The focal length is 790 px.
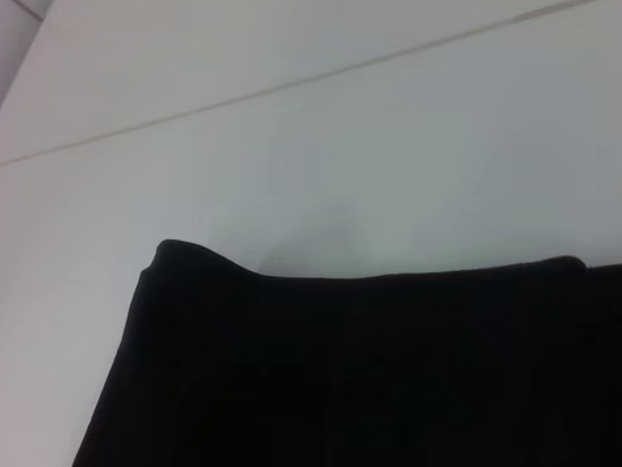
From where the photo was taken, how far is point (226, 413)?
33.6 centimetres

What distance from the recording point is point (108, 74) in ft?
2.07

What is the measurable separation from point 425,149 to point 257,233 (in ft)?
0.33

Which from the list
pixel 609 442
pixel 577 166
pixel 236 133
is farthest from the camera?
pixel 236 133

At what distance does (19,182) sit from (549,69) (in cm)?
45.4

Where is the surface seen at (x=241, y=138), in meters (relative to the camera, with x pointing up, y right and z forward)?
(0.054, -0.040, 0.459)

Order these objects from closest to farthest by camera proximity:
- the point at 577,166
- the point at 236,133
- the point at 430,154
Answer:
the point at 577,166
the point at 430,154
the point at 236,133

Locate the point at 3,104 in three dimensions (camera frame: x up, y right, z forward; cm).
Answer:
(11.8, -28.1, 75.6)

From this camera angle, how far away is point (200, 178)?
1.529 feet

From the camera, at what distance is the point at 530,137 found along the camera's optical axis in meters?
0.32

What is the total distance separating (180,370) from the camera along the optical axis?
0.36m

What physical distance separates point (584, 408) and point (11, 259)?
0.45m

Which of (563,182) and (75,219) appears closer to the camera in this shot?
(563,182)

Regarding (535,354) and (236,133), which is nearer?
(535,354)

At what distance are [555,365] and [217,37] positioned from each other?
1.184 feet

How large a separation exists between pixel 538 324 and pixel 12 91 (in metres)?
0.62

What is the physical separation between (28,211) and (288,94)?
0.846 ft

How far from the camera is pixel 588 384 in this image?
248mm

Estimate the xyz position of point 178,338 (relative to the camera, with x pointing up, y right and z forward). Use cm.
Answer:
(-4.8, -6.0, 36.5)

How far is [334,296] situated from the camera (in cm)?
33.5

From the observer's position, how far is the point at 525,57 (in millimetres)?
341

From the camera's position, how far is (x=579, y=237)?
0.28 m

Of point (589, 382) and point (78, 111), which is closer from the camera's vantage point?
point (589, 382)
